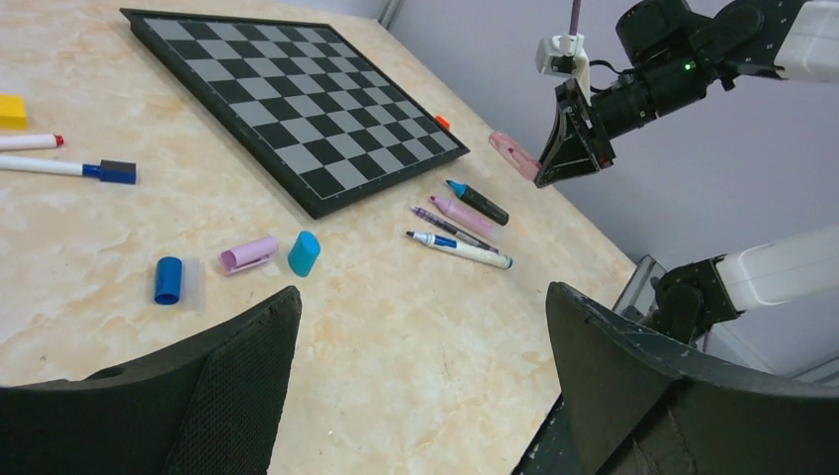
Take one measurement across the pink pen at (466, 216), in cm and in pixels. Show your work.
True size ~ 10.1 cm
Opposite edges: (430, 197), (500, 235)
Size in the image = sqrt((500 - 430)**2 + (235 - 197)**2) = 80 px
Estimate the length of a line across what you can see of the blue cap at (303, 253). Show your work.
True size ~ 3.5 cm
Opposite edges: (295, 271), (313, 234)
Size in the image = sqrt((313 - 295)**2 + (271 - 234)**2) = 41 px
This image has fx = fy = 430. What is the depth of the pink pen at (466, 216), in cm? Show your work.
Depth = focal length * true size / size in the image = 430 * 10.1 / 80 = 54.3 cm
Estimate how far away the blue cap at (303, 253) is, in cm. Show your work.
Depth = focal length * true size / size in the image = 430 * 3.5 / 41 = 36.7 cm
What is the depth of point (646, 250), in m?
0.77
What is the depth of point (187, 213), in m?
0.34
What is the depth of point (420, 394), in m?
0.34
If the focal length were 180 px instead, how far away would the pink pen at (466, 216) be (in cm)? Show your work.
Depth = focal length * true size / size in the image = 180 * 10.1 / 80 = 22.7 cm
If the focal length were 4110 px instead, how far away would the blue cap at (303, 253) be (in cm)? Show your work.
Depth = focal length * true size / size in the image = 4110 * 3.5 / 41 = 350.9 cm
